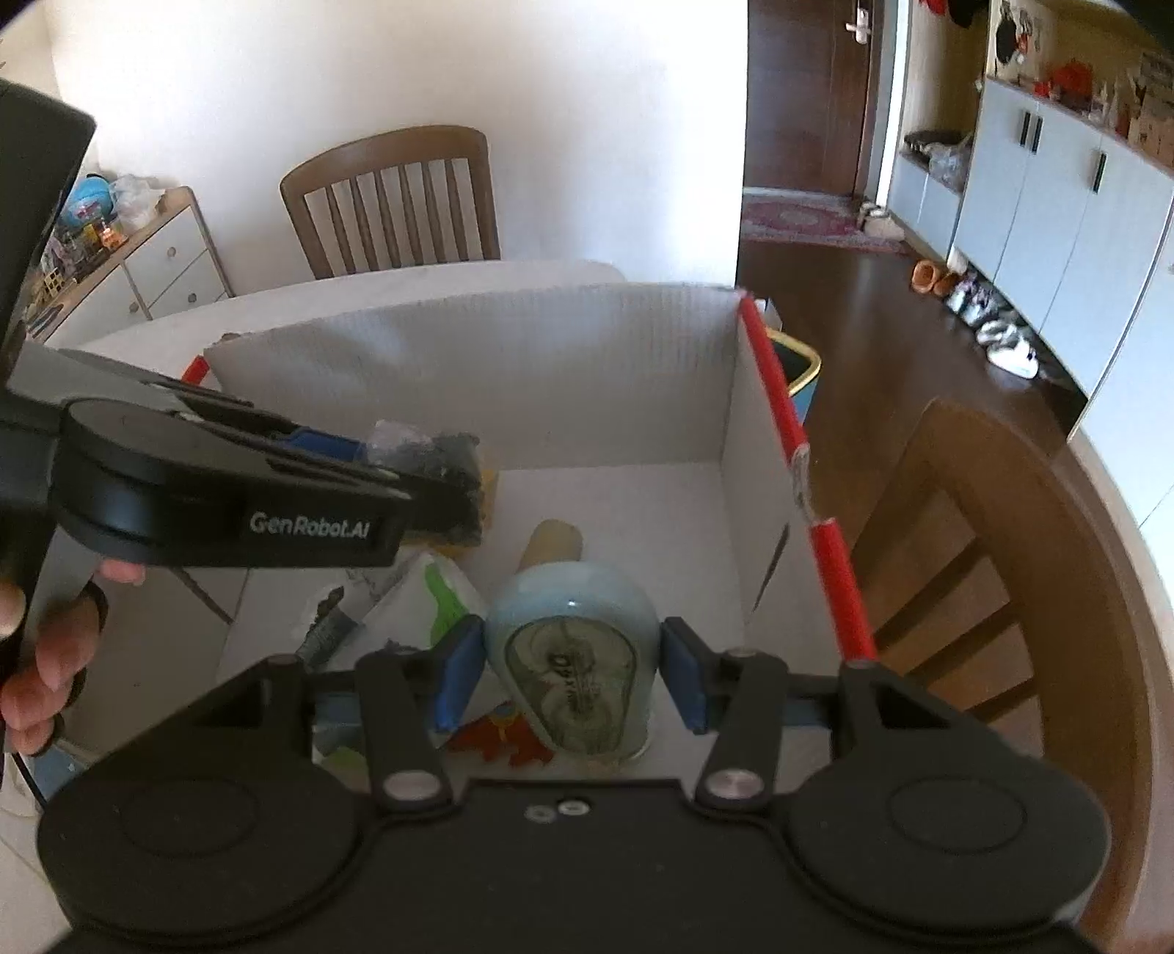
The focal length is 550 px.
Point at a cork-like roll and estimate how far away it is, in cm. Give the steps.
Location: (555, 543)
Edges: (525, 548), (581, 535)
Size in the image = √((581 - 525)² + (548 - 535)²) = 57 px
True size ≈ 2.7 cm
Distance = focal length · true size / size in the image = 550 · 2.7 / 57 = 26.1 cm
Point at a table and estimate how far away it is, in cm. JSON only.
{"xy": [403, 284], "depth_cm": 46.4}
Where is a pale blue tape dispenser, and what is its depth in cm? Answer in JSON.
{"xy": [573, 646], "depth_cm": 12.9}
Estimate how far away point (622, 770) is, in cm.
20.0
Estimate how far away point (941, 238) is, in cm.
178.7
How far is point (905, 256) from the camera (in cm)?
199.5
